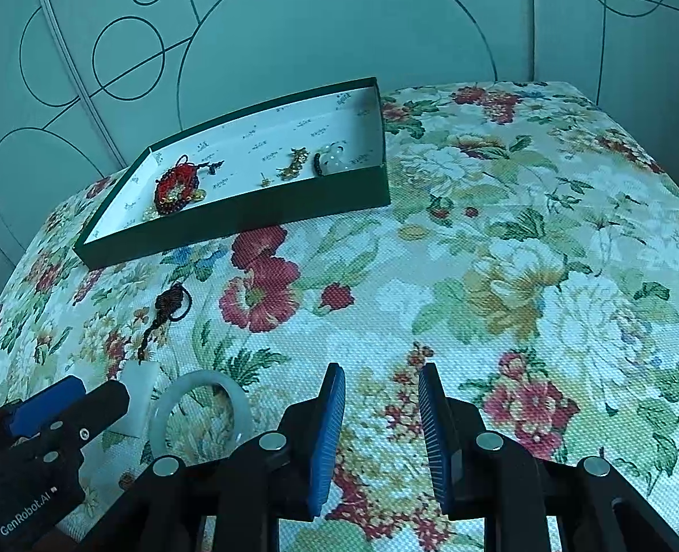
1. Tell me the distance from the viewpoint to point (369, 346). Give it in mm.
roughly 189mm
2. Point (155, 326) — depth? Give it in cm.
roughly 24.0cm
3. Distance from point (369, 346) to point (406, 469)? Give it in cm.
roughly 7.0cm
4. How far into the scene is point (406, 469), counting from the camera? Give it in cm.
roughly 14.0cm
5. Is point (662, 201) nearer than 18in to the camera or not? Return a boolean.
true
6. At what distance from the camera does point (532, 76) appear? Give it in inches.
roughly 16.4in
